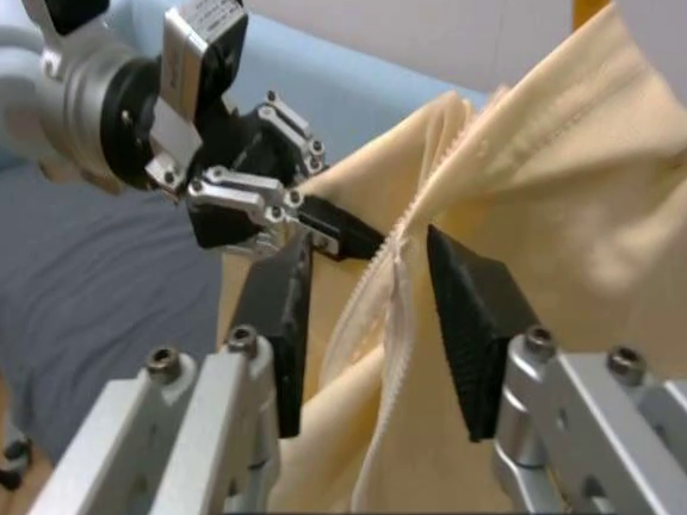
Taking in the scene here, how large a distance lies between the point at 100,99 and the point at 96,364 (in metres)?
0.606

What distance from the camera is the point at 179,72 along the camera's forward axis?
20.8cm

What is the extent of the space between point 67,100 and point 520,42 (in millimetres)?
664

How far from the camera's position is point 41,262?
881 mm

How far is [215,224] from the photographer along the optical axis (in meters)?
0.235

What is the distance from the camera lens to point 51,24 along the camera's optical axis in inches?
9.26

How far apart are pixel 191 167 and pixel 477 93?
2.000 feet

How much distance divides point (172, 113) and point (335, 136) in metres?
0.622

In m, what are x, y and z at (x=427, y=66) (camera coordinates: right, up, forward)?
(0.167, 0.286, 0.776)

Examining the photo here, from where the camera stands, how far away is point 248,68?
95.6 centimetres

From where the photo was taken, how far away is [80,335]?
2.473 ft

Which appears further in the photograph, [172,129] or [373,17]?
[373,17]

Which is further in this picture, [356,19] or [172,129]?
[356,19]

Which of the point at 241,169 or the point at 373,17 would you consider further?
the point at 373,17

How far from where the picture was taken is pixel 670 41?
0.542 metres

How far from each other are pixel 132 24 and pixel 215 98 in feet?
3.876

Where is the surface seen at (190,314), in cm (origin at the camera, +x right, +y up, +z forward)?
(-30.3, -8.3, 75.7)

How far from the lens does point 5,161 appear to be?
1.136 meters

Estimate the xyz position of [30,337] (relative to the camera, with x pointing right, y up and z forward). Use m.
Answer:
(-0.632, -0.122, 0.762)

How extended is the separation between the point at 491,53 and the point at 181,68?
2.087 ft

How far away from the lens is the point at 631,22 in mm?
567
